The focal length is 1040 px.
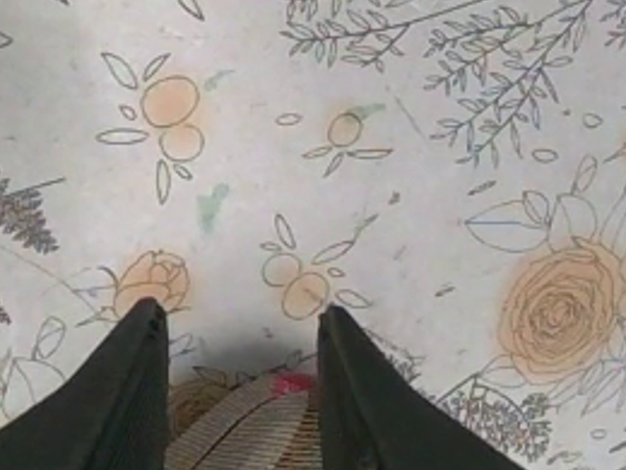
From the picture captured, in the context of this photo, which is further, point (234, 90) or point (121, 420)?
point (234, 90)

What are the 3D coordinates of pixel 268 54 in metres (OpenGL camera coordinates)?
(-0.010, 0.040, -0.228)

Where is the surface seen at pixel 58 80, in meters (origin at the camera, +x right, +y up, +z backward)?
(-0.053, 0.032, -0.212)

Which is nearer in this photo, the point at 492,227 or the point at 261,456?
the point at 261,456

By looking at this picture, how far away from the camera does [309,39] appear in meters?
0.23

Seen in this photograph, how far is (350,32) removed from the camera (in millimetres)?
233

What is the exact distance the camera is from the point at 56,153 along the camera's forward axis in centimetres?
21.7

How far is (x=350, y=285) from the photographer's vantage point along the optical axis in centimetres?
25.8

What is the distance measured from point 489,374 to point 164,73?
127mm

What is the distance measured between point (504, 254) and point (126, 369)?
0.17 metres

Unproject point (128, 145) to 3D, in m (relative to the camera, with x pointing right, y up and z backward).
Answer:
(-0.040, 0.019, -0.223)

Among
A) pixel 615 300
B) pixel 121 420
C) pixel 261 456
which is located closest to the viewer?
pixel 121 420

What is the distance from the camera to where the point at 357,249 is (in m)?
0.26

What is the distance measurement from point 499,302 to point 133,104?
0.12m

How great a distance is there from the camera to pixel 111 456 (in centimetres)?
9.1

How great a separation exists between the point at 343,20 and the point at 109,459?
158 millimetres

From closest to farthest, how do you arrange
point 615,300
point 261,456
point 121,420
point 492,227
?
point 121,420 → point 261,456 → point 492,227 → point 615,300

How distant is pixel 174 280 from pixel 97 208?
26 mm

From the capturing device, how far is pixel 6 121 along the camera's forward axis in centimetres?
21.1

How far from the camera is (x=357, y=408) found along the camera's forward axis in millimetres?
103

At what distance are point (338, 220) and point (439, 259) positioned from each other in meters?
0.03

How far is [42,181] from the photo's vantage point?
0.22 meters

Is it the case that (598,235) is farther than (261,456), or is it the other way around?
(598,235)
